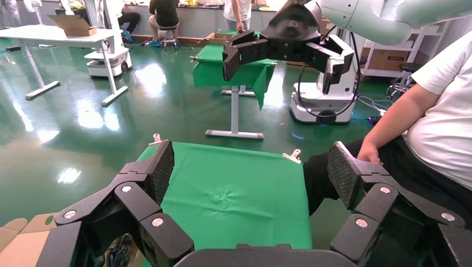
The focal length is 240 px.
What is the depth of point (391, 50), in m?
3.458
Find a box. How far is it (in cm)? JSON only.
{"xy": [74, 25], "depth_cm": 265.8}
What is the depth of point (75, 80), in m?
3.564
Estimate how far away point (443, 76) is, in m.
0.662
